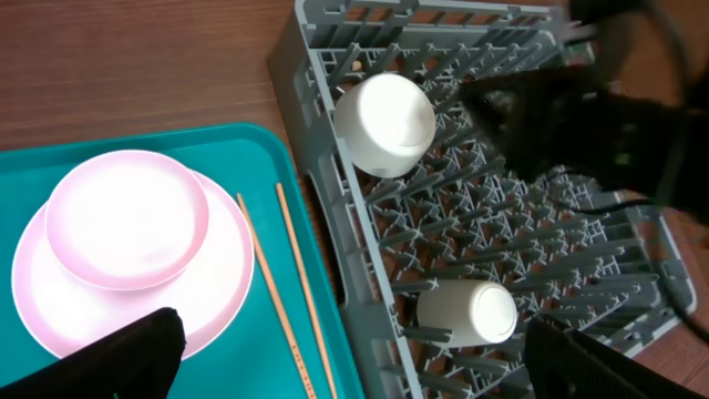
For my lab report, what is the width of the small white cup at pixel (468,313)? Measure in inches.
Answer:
About 2.5 inches.
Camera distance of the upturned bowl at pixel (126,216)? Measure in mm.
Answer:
About 336 millimetres.
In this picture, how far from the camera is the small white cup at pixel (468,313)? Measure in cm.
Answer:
About 33.5 centimetres.
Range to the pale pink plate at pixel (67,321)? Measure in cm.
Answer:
About 29.9 centimetres.
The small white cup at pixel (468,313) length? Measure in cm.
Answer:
About 10.4 centimetres.
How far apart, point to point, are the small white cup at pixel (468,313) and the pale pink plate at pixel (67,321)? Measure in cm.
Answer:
About 34.9 centimetres.
